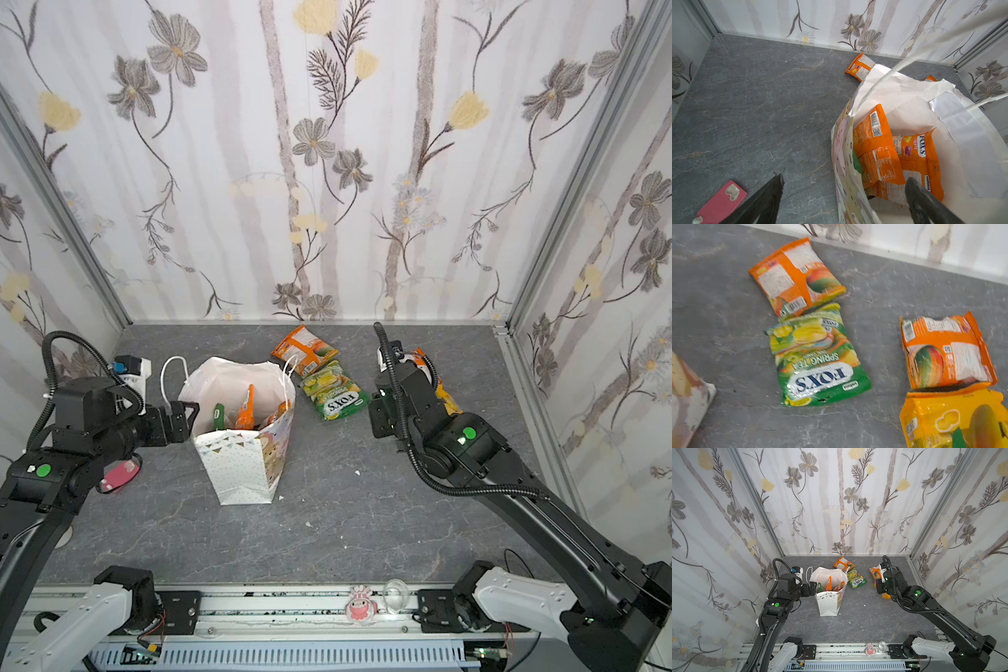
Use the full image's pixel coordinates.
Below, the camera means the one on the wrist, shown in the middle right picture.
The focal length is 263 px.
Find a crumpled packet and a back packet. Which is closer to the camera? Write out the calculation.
Crumpled packet: pixel (946, 351), depth: about 40.6 cm
Back packet: pixel (795, 277), depth: about 46.8 cm
Depths: 40.6 < 46.8
Closer to the camera: crumpled packet
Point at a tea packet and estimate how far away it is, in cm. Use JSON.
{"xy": [819, 360], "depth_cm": 39.8}
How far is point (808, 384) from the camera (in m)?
0.38
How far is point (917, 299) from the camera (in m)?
0.51
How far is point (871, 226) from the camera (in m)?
0.55
